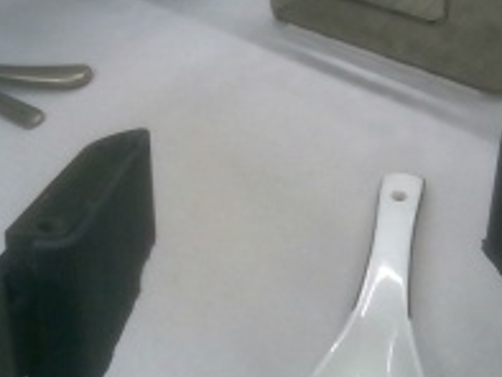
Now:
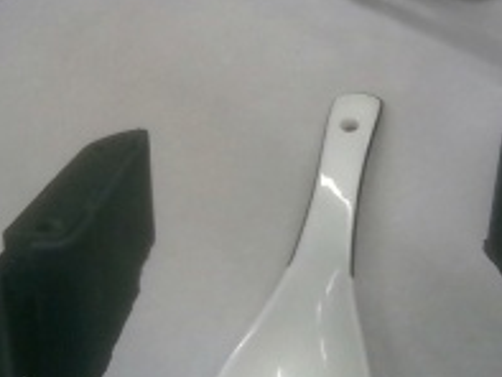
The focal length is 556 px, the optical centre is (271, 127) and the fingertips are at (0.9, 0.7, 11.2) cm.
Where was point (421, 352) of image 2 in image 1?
out of view
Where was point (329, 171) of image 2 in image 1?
[384, 233]
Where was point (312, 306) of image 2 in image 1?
[376, 345]
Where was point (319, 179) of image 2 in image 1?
[376, 240]
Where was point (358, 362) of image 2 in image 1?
out of view
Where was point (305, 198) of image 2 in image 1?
[364, 256]
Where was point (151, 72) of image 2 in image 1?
[217, 153]
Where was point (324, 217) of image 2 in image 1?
[383, 271]
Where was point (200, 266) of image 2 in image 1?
[270, 312]
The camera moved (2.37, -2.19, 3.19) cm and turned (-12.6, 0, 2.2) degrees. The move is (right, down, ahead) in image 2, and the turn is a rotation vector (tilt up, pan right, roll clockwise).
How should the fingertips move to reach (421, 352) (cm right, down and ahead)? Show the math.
Same point in image 1: out of view, so can't triangulate
Estimated depth ≈ 15.1 cm
Right of the camera = (x - centre x) × depth / focal length = (421 - 271) × 15.1 / 556 = 4.1 cm
Down from the camera = (y - centre y) × depth / focal length = (352 - 127) × 15.1 / 556 = 6.1 cm
From the fingertips = (right, down, depth) - fingertips = (4.1, 6.1, 15.1) - (0.9, 0.7, 11.2) = (3.2, 5.4, 3.9) cm
Is that point where the fingertips would close? no
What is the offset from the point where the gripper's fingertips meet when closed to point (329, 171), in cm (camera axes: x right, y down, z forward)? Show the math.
Same point in image 1: (384, 233)
Lens distortion: small
Corrected for the turn = (384, 233) rotated by (12.6, 0, -2.2) degrees = (384, 105)
Shift in y = 105 - 171 = -66 px
Pixels from centre = 105 - 127 = -22 px
Depth = (focal length × move down - pixels from centre × move ahead) / shift = (556 × (-2.19) - (-22) × 3.19) / (-66) = (-1217.64 - (-70.18)) / (-66) = -1147.46 / (-66) = 17.4 cm
Right of the camera = (x - centre x) × depth / focal length = (329 - 271) × 17.4 / 556 = 1.8 cm
Down from the camera = (y - centre y) × depth / focal length = (171 - 127) × 17.4 / 556 = 1.4 cm
From the fingertips = (right, down, depth) - fingertips = (1.8, 1.4, 17.4) - (0.9, 0.7, 11.2) = (0.9, 0.7, 6.2) cm
Is that point where the fingertips would close? no
